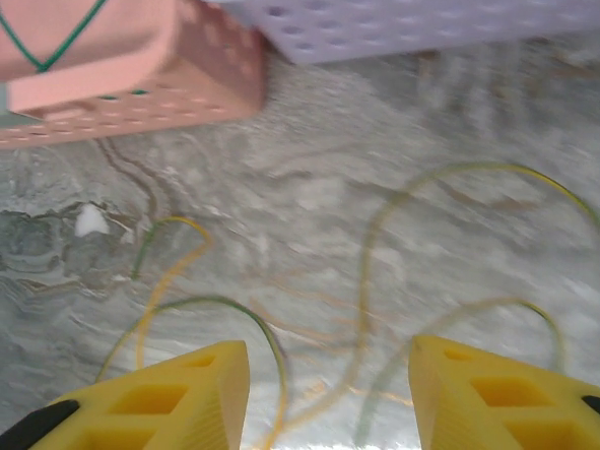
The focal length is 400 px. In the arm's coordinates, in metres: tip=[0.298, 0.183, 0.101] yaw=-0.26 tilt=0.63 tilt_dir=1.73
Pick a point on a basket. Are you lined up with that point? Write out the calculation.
Basket: at (161, 59)
Going straight down, the gripper lands at: (383, 310)
Error right in the picture: about -0.048 m
Error up in the picture: about 0.082 m
Picture right, in the arm's axes = (cos(yaw), sin(yaw)) = (cos(-0.26), sin(-0.26)) = (0.966, -0.257)
Picture up, in the arm's axes = (-sin(yaw), cos(yaw)) = (0.257, 0.966)
Move = error right * picture right + error up * picture up = -0.048 * (0.966, -0.257) + 0.082 * (0.257, 0.966) = (-0.025, 0.092) m
New position = tip + move = (0.298, 0.183) + (-0.025, 0.092) = (0.273, 0.275) m
Distance to move = sqrt((-0.025)^2 + 0.092^2) = 0.095 m
Lined up (within 0.02 m)? 0.095 >= 0.02, so no
